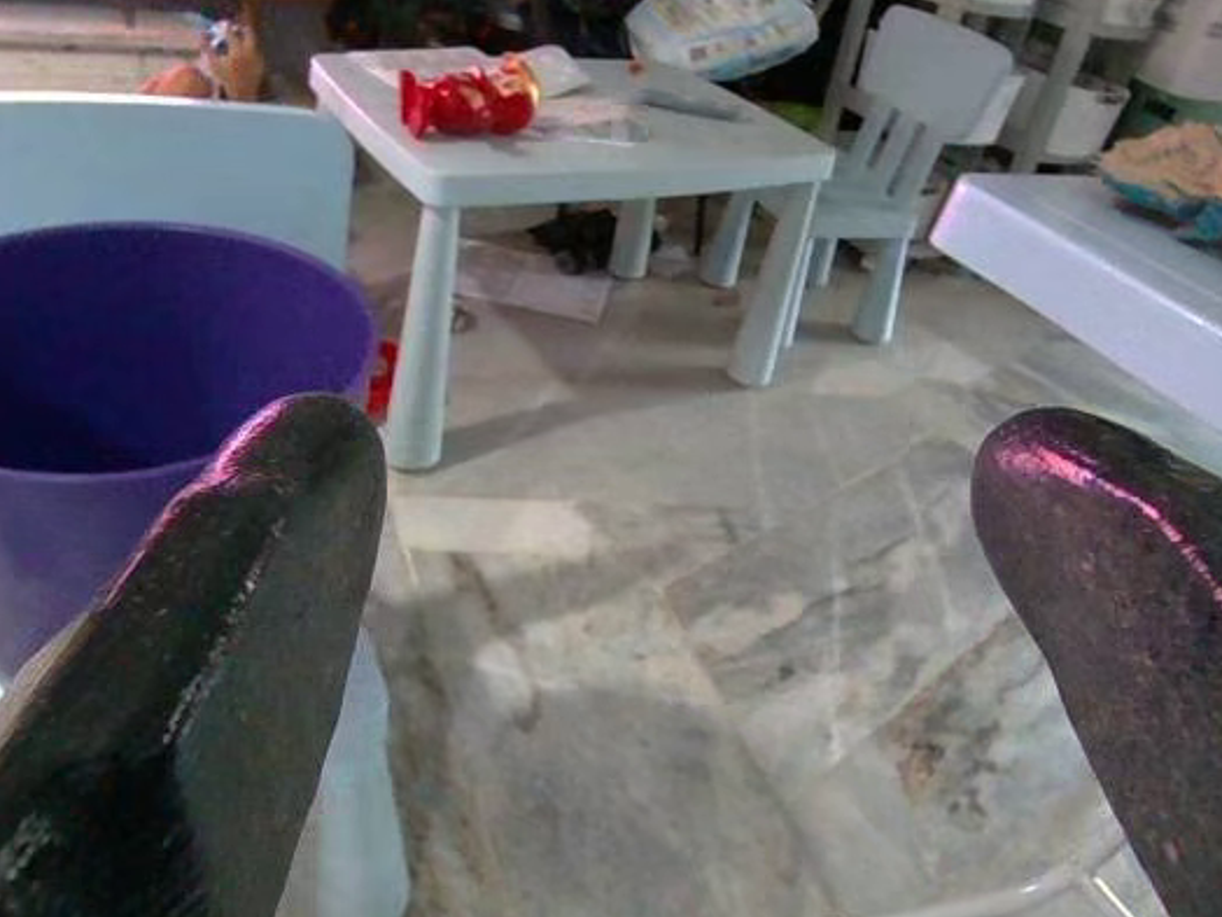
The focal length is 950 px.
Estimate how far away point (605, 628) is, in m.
1.168
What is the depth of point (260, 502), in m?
0.073
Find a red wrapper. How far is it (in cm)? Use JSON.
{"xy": [467, 103], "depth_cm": 123.2}
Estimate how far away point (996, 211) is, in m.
0.536
